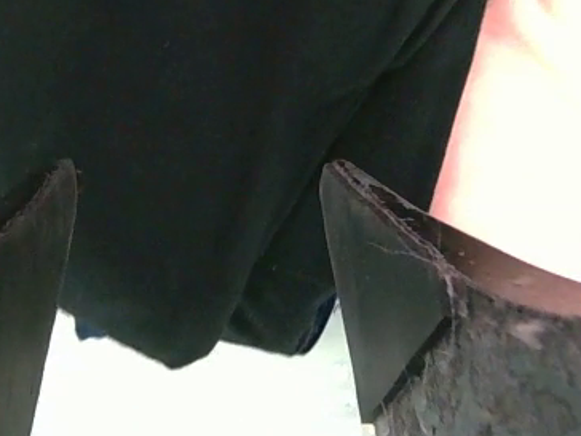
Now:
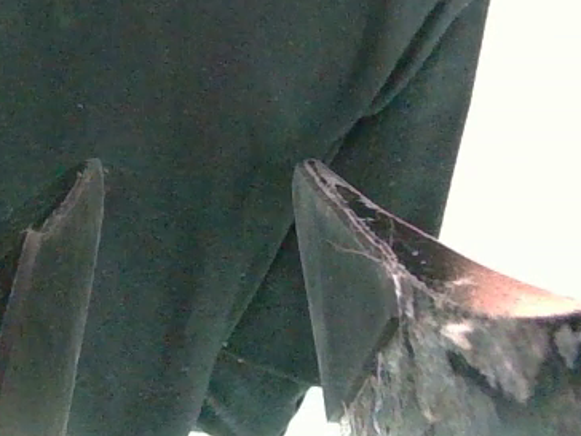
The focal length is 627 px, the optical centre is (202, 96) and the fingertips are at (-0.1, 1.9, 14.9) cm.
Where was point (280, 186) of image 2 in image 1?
[320, 123]
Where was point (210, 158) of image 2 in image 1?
[265, 94]
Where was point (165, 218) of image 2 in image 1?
[224, 138]
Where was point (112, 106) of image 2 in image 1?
[191, 49]
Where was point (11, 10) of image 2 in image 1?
out of view
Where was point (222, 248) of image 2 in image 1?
[269, 166]
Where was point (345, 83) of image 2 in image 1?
[376, 37]
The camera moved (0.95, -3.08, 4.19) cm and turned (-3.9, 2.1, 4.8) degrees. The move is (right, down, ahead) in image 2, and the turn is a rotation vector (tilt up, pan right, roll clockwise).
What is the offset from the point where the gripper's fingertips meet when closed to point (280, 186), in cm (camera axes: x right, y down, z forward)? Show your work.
Match in image 1: (320, 123)
Lens distortion: small
With the camera's turn undone = (320, 123) rotated by (3.9, -2.1, -4.8) degrees = (296, 71)
Parallax in y = 71 - 186 = -115 px
Pixels from centre = 71 - 96 = -25 px
Depth = (focal length · move down - pixels from centre · move ahead) / parallax = (627 · (-3.08) - (-25) · 4.19) / (-115) = (-1931.16 - (-104.75)) / (-115) = -1826.41 / (-115) = 15.9 cm
Right of the camera = (x - centre x) · depth / focal length = (280 - 202) · 15.9 / 627 = 2.0 cm
Down from the camera = (y - centre y) · depth / focal length = (186 - 96) · 15.9 / 627 = 2.3 cm
From the fingertips = (right, down, depth) - fingertips = (2.0, 2.3, 15.9) - (-0.1, 1.9, 14.9) = (2.1, 0.4, 1.0) cm
If I closed now, would that point be between the fingertips? maybe
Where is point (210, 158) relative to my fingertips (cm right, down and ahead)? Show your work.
Match in image 1: (265, 94)
Lens distortion: small
With the camera's turn undone = (265, 94) rotated by (3.9, -2.1, -4.8) degrees = (240, 47)
Parallax in y = 47 - 158 = -111 px
Pixels from centre = 47 - 96 = -49 px
Depth = (focal length · move down - pixels from centre · move ahead) / parallax = (627 · (-3.08) - (-49) · 4.19) / (-111) = (-1931.16 - (-205.31)) / (-111) = -1725.85 / (-111) = 15.5 cm
Right of the camera = (x - centre x) · depth / focal length = (210 - 202) · 15.5 / 627 = 0.2 cm
Down from the camera = (y - centre y) · depth / focal length = (158 - 96) · 15.5 / 627 = 1.5 cm
From the fingertips = (right, down, depth) - fingertips = (0.2, 1.5, 15.5) - (-0.1, 1.9, 14.9) = (0.3, -0.4, 0.6) cm
If I closed now, would that point be between the fingertips? maybe
